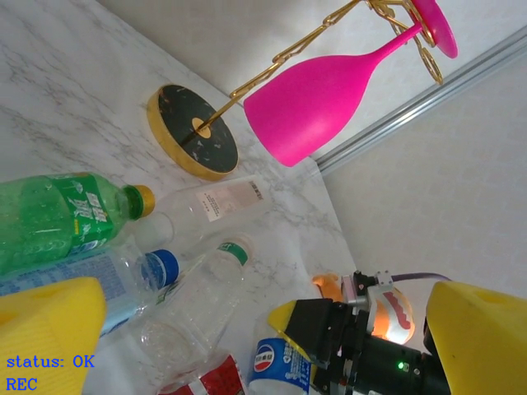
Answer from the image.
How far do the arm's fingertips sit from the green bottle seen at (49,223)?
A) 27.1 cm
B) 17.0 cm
B
